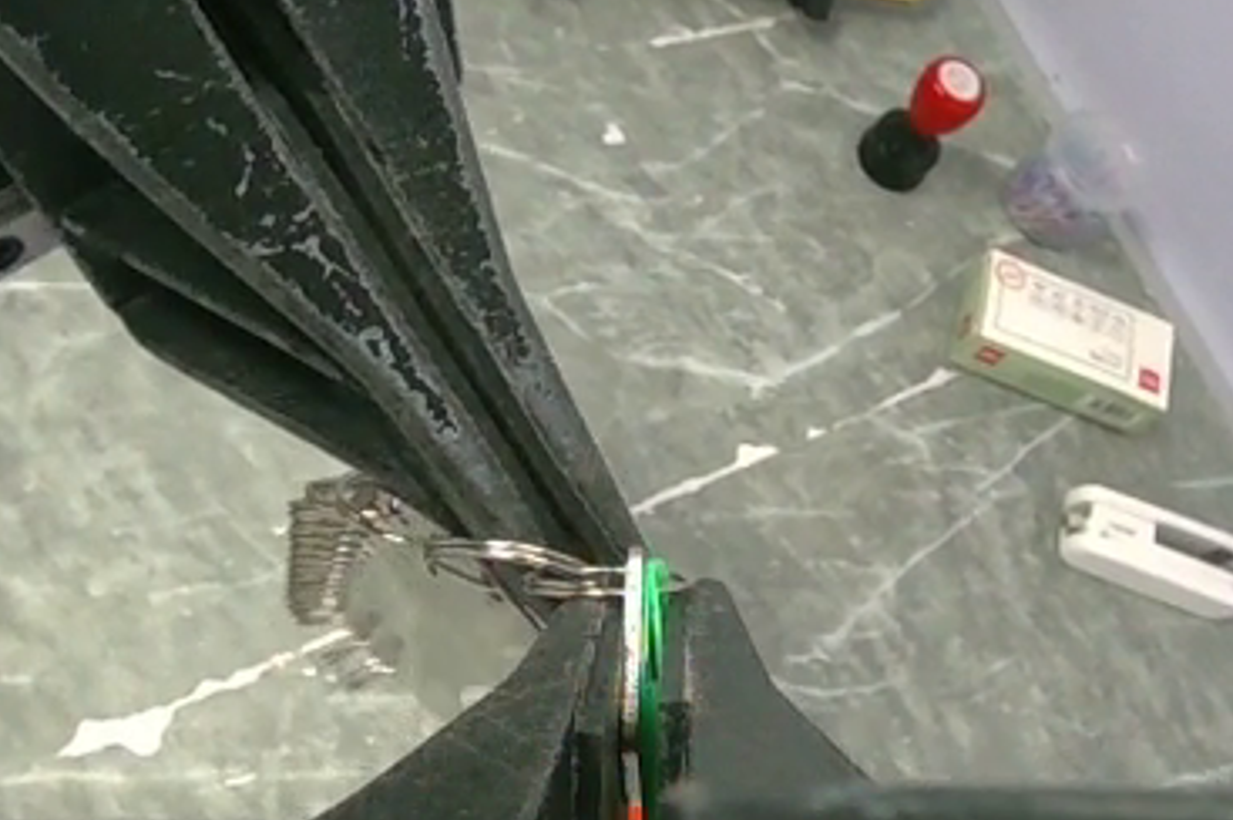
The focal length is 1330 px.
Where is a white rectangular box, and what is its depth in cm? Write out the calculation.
Pixel: (1043, 334)
Opposite edges: (965, 302), (1169, 388)
Size in pixels = sqrt((1169 - 965)^2 + (388 - 302)^2) = 221 px
Physical size ≈ 11.8 cm
Distance = focal length * physical size / size in pixels = 1330 * 11.8 / 221 = 71.0 cm
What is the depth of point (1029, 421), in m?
0.694
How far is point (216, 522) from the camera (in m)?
0.527
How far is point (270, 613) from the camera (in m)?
0.521
